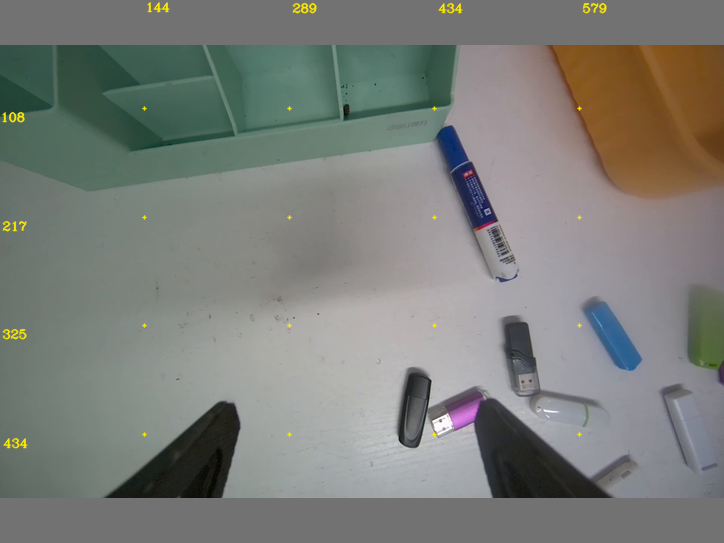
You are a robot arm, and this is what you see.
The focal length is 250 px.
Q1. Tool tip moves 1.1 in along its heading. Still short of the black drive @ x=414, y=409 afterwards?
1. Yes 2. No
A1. 1.

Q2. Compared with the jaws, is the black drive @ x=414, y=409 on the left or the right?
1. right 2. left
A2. 1.

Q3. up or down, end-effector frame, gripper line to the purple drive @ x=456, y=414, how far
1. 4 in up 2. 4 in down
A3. 2.

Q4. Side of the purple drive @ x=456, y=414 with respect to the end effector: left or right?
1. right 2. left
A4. 1.

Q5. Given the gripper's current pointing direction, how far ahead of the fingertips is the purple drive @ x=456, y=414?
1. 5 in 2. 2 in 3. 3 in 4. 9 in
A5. 3.

